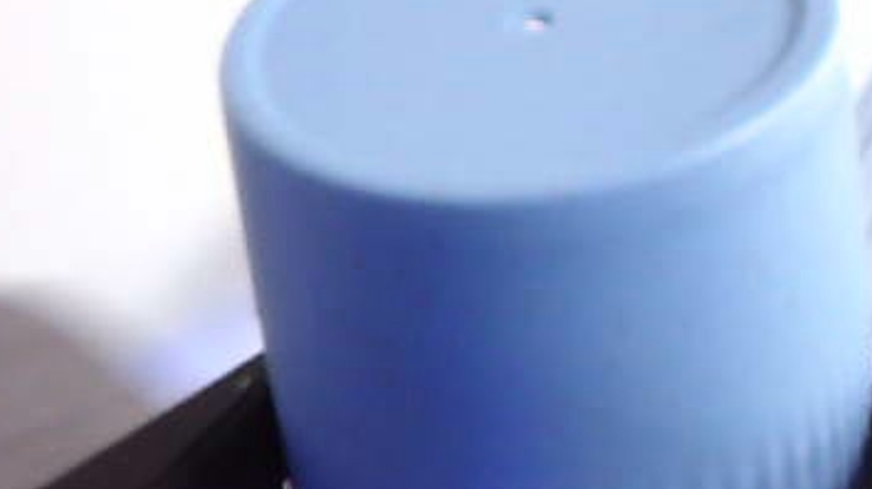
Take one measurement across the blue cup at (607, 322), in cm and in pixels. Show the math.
Physical size ~ 5.7 cm
Edge pixels: (266, 353), (871, 299)
Apparent size = sqrt((871 - 266)**2 + (353 - 299)**2) = 607 px
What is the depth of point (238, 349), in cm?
118.0
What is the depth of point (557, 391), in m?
0.089
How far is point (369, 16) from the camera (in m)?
0.102
